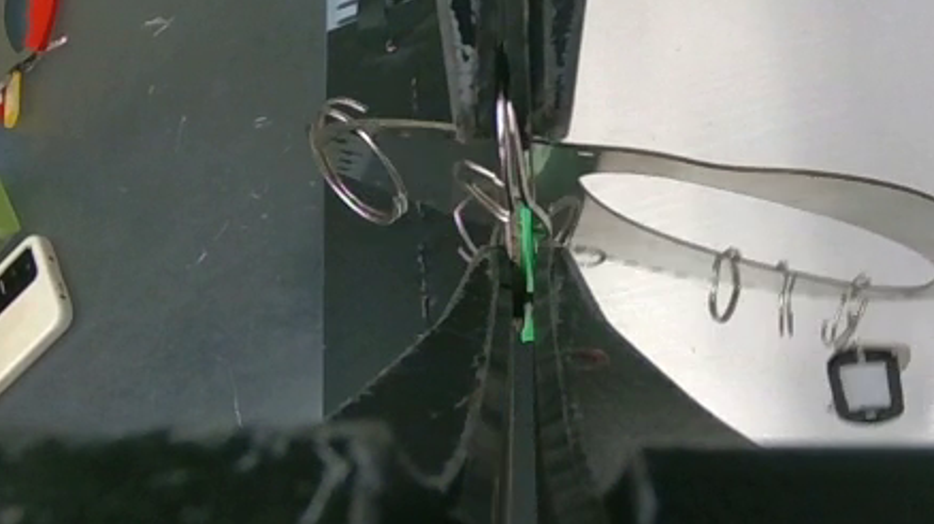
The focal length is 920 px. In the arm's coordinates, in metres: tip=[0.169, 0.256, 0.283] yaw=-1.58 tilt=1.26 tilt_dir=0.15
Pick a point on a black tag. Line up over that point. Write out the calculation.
Black tag: at (866, 384)
Where the gripper would land: (827, 398)
Gap right in the image ≈ 0.016 m
Gap up in the image ≈ 0.004 m
Image right, in the arm's axes = (cos(yaw), sin(yaw)) = (cos(-1.58), sin(-1.58)) = (-0.009, -1.000)
Image up, in the arm's axes = (-sin(yaw), cos(yaw)) = (1.000, -0.009)
Move = gap right × image right + gap up × image up = 0.016 × (-0.009, -1.000) + 0.004 × (1.000, -0.009) = (0.004, -0.016) m
Goal = tip + move = (0.169, 0.256) + (0.004, -0.016) = (0.173, 0.240) m
Distance to move = √(0.004² + (-0.016)²) = 0.016 m
Lined up already (within 0.02 m)? 0.016 < 0.02, so yes
